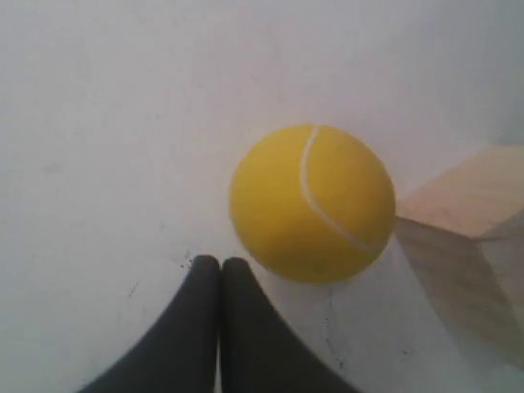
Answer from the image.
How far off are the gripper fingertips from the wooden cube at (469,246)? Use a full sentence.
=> Measured from the fingertips, the wooden cube at (469,246) is 8.5 cm away.
